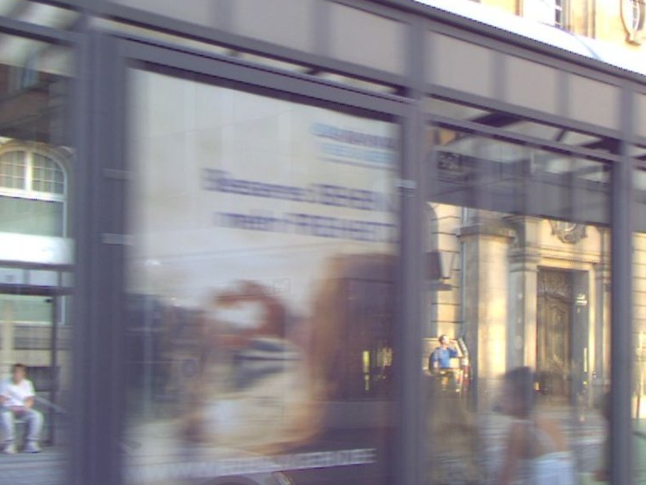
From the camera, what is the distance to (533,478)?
4.02 meters

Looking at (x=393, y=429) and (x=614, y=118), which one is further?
(x=614, y=118)

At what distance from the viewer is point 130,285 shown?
267 cm

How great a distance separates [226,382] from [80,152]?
0.86 metres

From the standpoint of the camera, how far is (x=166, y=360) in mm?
2739

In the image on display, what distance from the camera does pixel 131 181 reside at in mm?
2645

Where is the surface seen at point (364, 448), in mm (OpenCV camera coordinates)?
(151, 729, 3103)

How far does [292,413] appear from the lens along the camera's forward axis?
9.75ft

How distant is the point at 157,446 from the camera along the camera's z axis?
2.66 meters

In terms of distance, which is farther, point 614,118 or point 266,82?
point 614,118

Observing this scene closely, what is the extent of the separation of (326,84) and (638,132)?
186cm

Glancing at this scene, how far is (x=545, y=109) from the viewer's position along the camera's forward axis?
12.6 ft

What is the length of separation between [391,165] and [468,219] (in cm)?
44

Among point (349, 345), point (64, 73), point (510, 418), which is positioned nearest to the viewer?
point (64, 73)

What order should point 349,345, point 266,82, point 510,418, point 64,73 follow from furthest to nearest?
point 510,418
point 349,345
point 266,82
point 64,73

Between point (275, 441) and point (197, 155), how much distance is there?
0.97 meters

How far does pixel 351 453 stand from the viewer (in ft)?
9.97

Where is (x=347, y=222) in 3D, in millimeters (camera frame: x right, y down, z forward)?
(88, -66, 3205)

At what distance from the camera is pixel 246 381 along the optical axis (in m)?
2.91

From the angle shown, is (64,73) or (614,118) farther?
(614,118)

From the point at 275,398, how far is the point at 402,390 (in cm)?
52

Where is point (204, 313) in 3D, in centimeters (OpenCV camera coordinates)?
(-40, 23, 284)

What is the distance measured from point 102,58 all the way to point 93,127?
0.20 metres
